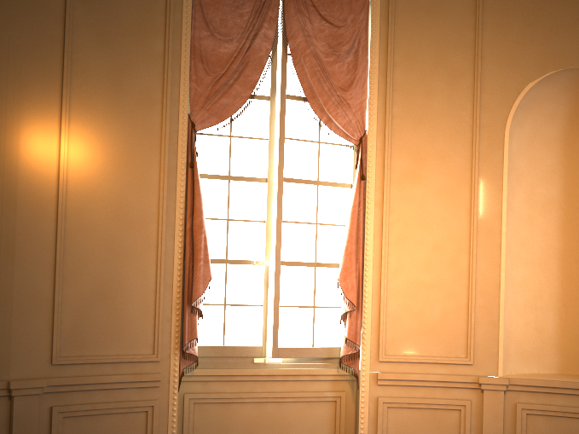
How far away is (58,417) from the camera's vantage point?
491 centimetres

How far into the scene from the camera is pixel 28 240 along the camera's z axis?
16.1 ft

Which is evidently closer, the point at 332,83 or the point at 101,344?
the point at 101,344

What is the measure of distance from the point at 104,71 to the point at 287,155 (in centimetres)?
138

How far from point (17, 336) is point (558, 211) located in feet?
12.9

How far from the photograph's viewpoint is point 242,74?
5568 millimetres

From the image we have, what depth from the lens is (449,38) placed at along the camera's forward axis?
567 cm

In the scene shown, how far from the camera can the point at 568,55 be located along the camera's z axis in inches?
211

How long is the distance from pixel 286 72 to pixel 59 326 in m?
2.41

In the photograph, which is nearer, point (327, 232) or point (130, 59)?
point (130, 59)

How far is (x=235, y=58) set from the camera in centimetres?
554

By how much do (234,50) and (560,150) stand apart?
2.58m

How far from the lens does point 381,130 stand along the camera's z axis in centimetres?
568

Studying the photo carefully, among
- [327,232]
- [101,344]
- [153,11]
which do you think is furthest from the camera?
[327,232]

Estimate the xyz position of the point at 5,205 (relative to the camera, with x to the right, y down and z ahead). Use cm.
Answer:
(-170, -6, 483)

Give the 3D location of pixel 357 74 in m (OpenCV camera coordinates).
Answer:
(0.51, -1.06, 5.69)

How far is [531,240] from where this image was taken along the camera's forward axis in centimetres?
566

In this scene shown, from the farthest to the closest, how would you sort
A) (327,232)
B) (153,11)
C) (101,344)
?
(327,232), (153,11), (101,344)

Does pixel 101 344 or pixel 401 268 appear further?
pixel 401 268

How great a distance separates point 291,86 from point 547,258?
2.36 meters

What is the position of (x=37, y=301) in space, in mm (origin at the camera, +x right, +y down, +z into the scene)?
(-1554, 533, 4912)

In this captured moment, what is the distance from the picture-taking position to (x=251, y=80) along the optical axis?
562 cm

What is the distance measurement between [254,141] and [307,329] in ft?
4.80
